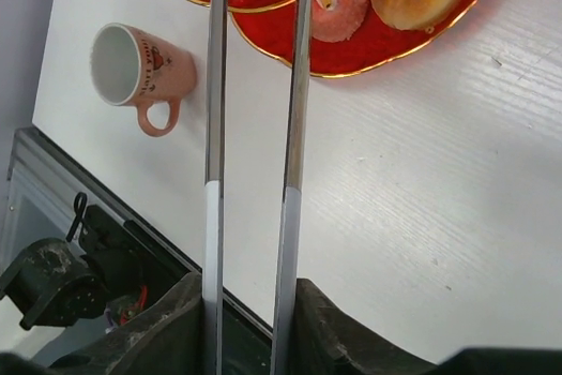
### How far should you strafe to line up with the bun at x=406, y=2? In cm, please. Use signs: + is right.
9.9

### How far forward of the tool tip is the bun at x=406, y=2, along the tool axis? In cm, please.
20.5

